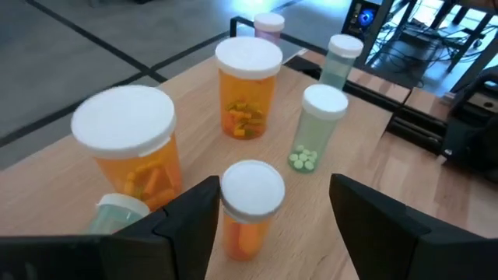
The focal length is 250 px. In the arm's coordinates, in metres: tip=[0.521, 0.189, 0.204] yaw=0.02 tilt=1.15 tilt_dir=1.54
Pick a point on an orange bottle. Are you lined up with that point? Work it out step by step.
Orange bottle: pixel (251, 206)
Going straight down, the gripper lands at: (274, 186)
Gap right in the picture ≈ -0.011 m
Gap up in the picture ≈ -0.013 m
Picture right, in the arm's axes = (cos(yaw), sin(yaw)) = (cos(0.02), sin(0.02)) = (1.000, 0.020)
Picture up, in the arm's axes = (-sin(yaw), cos(yaw)) = (-0.020, 1.000)
Move = gap right × picture right + gap up × picture up = -0.011 × (1.000, 0.020) + (-0.013) × (-0.020, 1.000) = (-0.011, -0.013) m
Target = tip + move = (0.521, 0.189) + (-0.011, -0.013) = (0.510, 0.176) m
Distance to move = √((-0.011)² + (-0.013)²) = 0.017 m
Lined up (within 0.02 m)? 0.017 < 0.02, so yes
